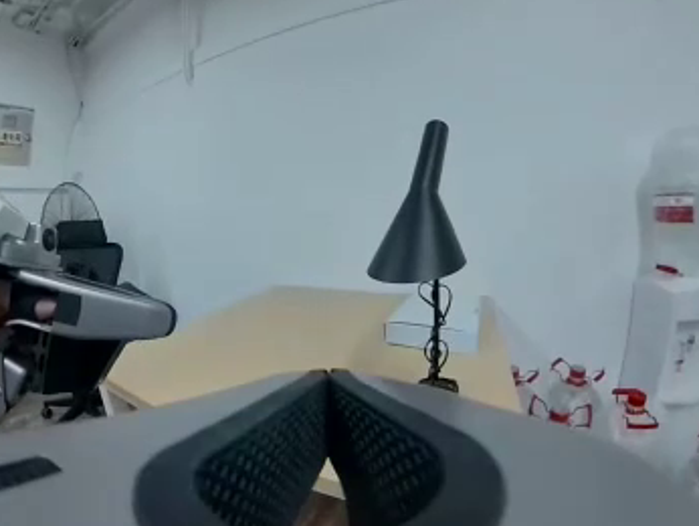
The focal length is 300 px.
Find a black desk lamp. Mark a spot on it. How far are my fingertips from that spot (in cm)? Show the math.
Where the fingertips would meet: pixel (315, 367), depth ≈ 10.7 cm
Black desk lamp: pixel (421, 249), depth ≈ 40.4 cm
Ahead = object depth - fingertip depth = 40.4 - 10.7 = 29.7 cm
Right of the fingertips ≈ 12.5 cm
Down from the fingertips ≈ -1.7 cm
Distance = √(ahead² + right² + down²) = √(29.7² + 12.5² + (-1.7)²) = 32.3 cm
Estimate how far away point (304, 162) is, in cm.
150.0
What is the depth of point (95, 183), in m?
2.35
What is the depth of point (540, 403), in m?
0.77
